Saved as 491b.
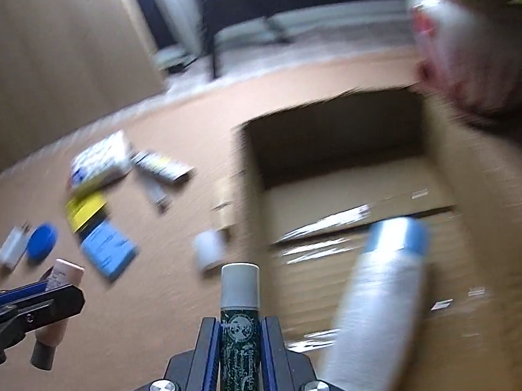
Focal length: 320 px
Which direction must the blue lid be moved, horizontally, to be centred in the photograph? Left.
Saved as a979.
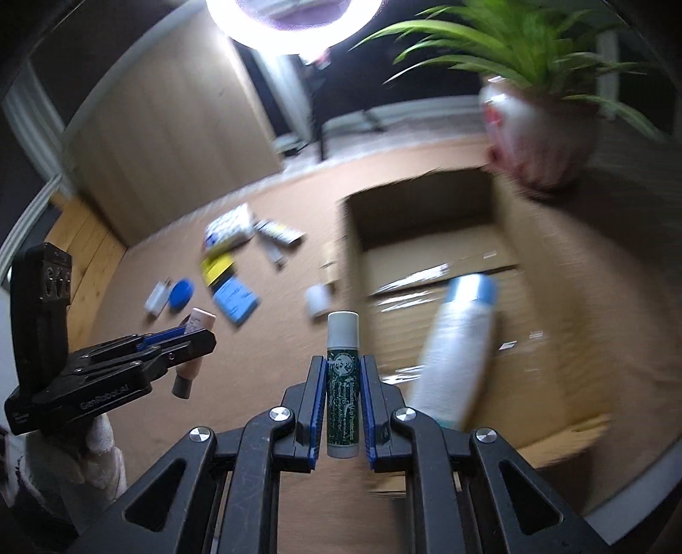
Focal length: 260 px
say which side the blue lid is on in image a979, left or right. Right.
